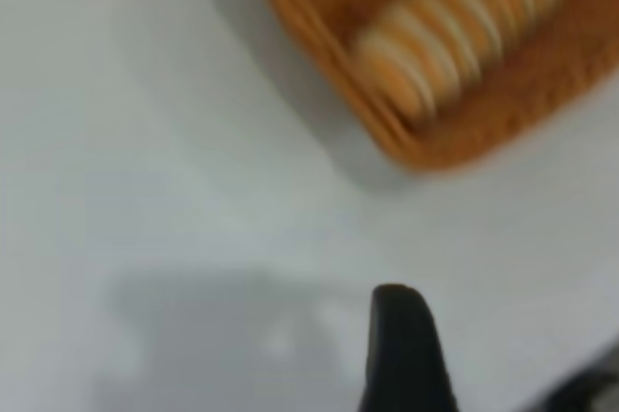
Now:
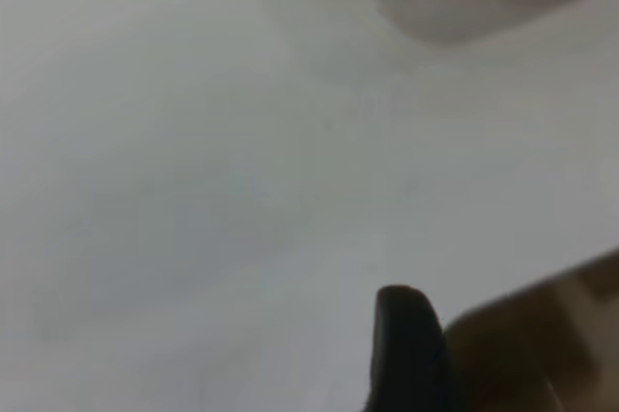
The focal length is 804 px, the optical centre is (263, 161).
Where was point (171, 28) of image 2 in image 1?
[116, 234]
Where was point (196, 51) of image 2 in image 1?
[149, 256]
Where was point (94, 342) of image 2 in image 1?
out of view
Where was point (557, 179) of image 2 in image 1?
[516, 322]
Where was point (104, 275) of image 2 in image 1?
out of view
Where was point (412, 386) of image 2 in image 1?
on the gripper
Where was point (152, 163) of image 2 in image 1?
[135, 392]
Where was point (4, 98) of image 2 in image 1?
out of view
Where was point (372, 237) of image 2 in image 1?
out of view
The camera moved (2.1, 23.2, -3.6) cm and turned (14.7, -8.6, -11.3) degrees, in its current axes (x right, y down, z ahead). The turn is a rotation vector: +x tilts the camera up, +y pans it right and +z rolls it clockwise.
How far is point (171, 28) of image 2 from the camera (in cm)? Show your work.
In image 1: (116, 234)
Lens distortion: small
Corrected for the turn = (116, 234) rotated by (-14.7, 8.6, 11.3) degrees = (201, 427)
Parallax in y = 427 - 28 = 399 px
Pixels from centre = 427 - 161 = 266 px
Depth = (focal length * move down - pixels from centre * move ahead) / parallax = (804 * 23.2 - 266 * (-3.6)) / 399 = (18652.8 - (-957.6)) / 399 = 19610.4 / 399 = 49.1 cm
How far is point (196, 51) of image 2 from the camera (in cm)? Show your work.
In image 1: (149, 256)
Lens distortion: small
Corrected for the turn = (149, 256) rotated by (-14.7, 8.6, 11.3) degrees = (229, 459)
Parallax in y = 459 - 51 = 408 px
Pixels from centre = 459 - 161 = 298 px
Depth = (focal length * move down - pixels from centre * move ahead) / parallax = (804 * 23.2 - 298 * (-3.6)) / 408 = (18652.8 - (-1072.8)) / 408 = 19725.6 / 408 = 48.3 cm
